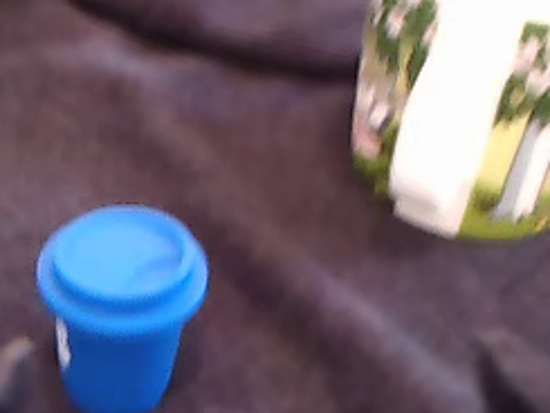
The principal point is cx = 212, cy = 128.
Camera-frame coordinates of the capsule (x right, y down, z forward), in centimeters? (-1.8, 3.6, 20.0)
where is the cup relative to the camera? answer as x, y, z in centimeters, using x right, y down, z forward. (7.4, -1.3, 25.5)
